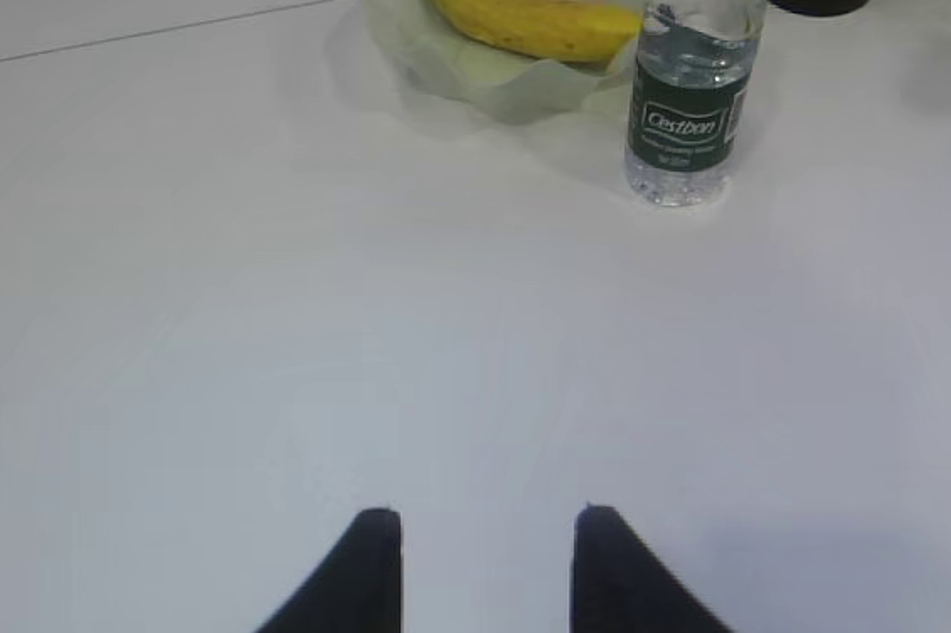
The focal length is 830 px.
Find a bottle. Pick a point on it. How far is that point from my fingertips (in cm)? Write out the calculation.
Where the fingertips would meet: pixel (486, 567), depth ≈ 12.0 cm
Bottle: pixel (699, 39), depth ≈ 40.3 cm
Ahead = object depth - fingertip depth = 40.3 - 12.0 = 28.3 cm
Right of the fingertips ≈ 10.8 cm
Down from the fingertips ≈ -18.1 cm
Distance = √(ahead² + right² + down²) = √(28.3² + 10.8² + (-18.1)²) = 35.3 cm
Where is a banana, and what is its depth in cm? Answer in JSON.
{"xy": [487, 10], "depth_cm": 57.6}
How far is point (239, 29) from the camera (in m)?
0.634
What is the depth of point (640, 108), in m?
0.450
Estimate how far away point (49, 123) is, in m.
0.571
